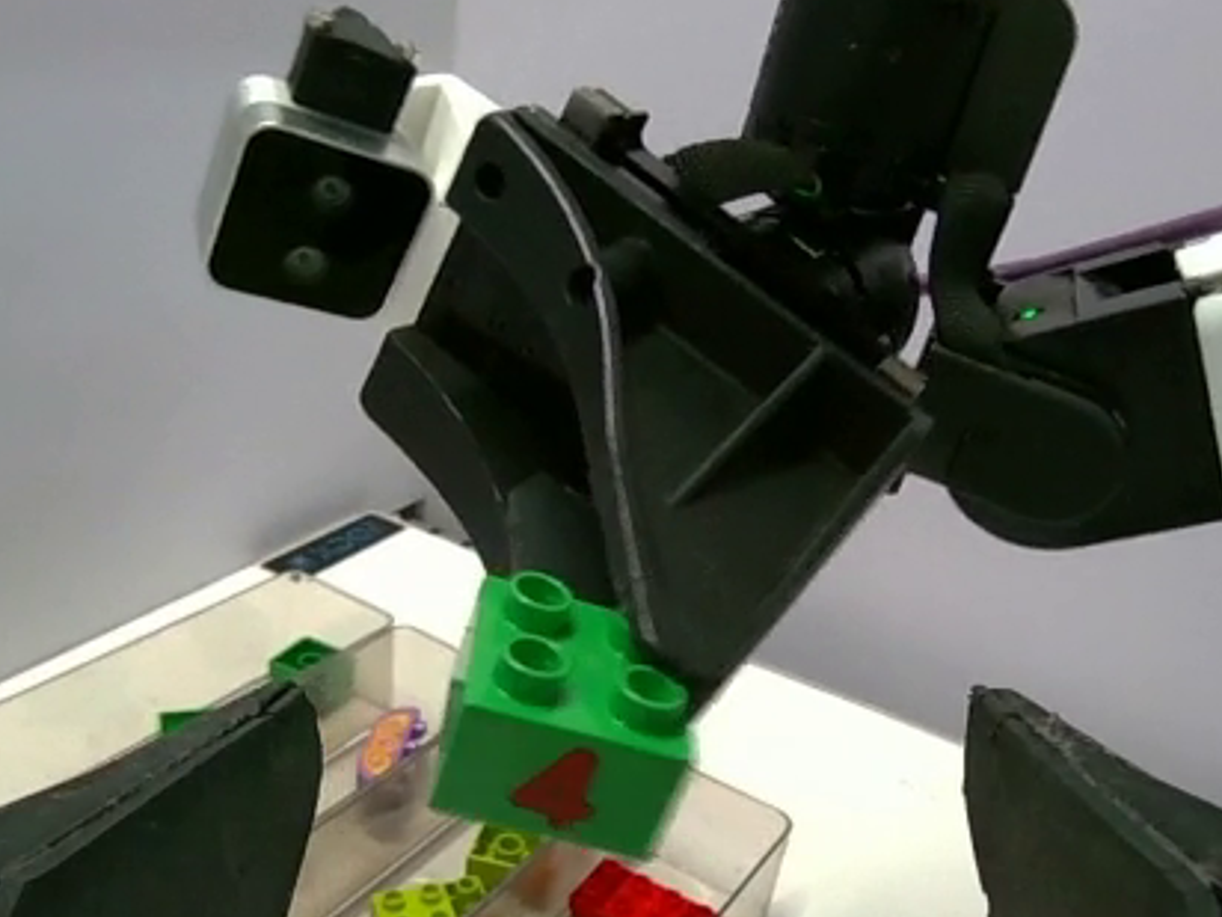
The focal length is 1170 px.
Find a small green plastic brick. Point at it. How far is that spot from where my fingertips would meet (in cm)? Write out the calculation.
Where the fingertips would meet: at (635, 712), depth ≈ 14.9 cm
Small green plastic brick: at (565, 731), depth ≈ 14.8 cm
Forward = object depth − fingertip depth = 14.8 − 14.9 = -0.1 cm
Right of the fingertips ≈ -0.9 cm
Down from the fingertips ≈ 0.2 cm
Straight-line distance = √(forward² + right² + down²) = √((-0.1)² + (-0.9)² + 0.2²) = 0.9 cm
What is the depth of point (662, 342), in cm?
21.3
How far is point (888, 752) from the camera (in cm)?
68.6
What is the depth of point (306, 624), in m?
0.651
